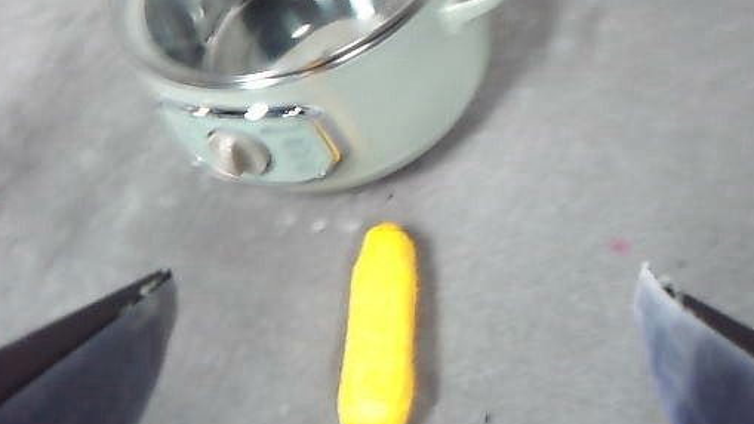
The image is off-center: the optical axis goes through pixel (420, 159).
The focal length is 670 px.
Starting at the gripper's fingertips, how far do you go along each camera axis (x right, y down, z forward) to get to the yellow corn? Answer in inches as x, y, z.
-0.9, 3.6, 9.0
